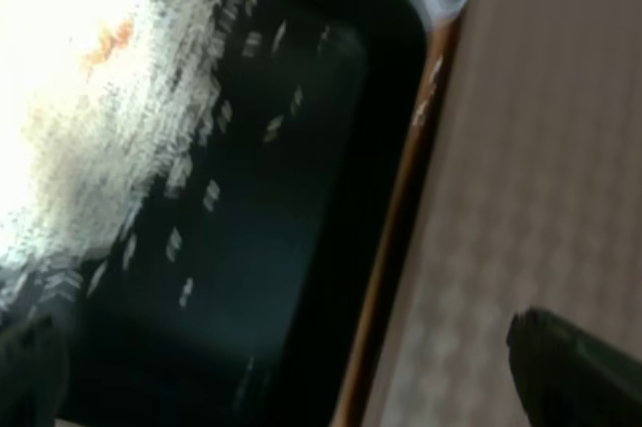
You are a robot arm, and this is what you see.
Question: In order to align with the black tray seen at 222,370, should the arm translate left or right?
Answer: left

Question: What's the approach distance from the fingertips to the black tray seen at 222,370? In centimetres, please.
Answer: 7.1 centimetres

